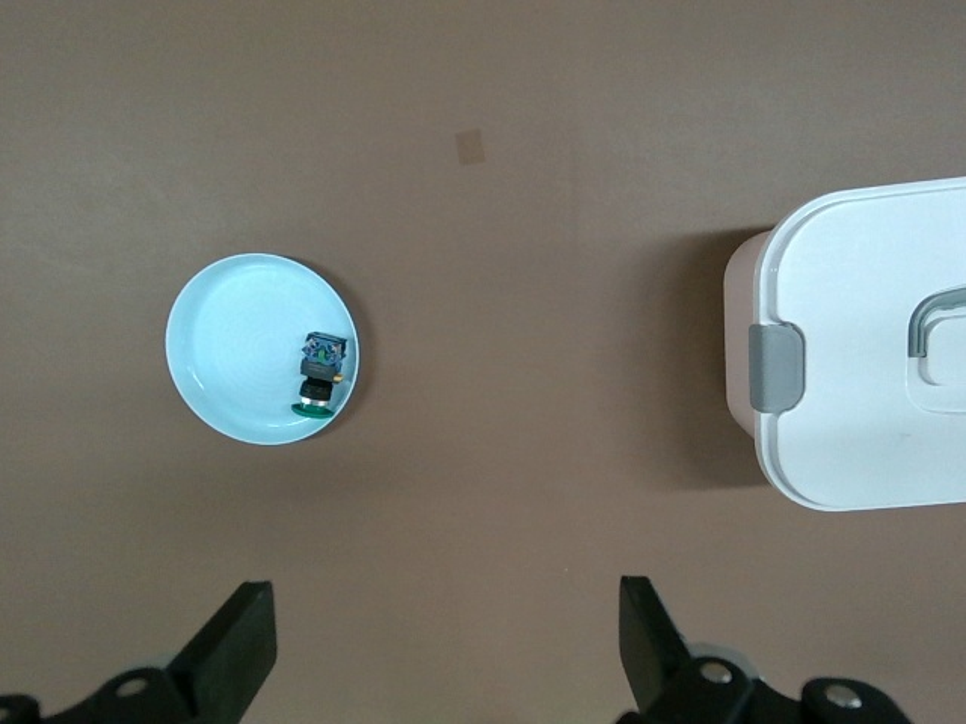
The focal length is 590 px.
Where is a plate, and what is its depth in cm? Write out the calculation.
Position in the image: (243, 317)
Opposite edges: (166, 349), (356, 349)
Size in pixels = 356 - 166 = 190 px
Real size: about 18.4 cm
Depth = focal length * real size / size in pixels = 590 * 18.4 / 190 = 57.1 cm
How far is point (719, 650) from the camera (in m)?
0.624
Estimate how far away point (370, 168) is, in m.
0.544
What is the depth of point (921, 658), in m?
0.626
